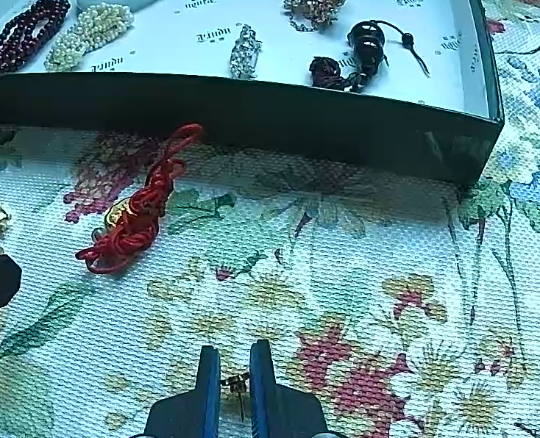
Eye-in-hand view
(1) What is the distance between the camera and point 201,33?
Solution: 232 mm or so.
(2) Along the viewing direction, how far away is point 221,11?
Solution: Point 221,11 sits about 245 mm away.
(3) Distance of point 327,137 from the lens?
Solution: 163 mm from the camera.
(4) Between point 29,79 and point 387,1, which is nearer the lens?
Solution: Point 29,79 is closest.
(5) Could you estimate how far point 362,358 is from the camera?
Solution: Approximately 131 mm.
(6) At what distance from the camera does point 70,369 appear?
Solution: I'd estimate 133 mm.
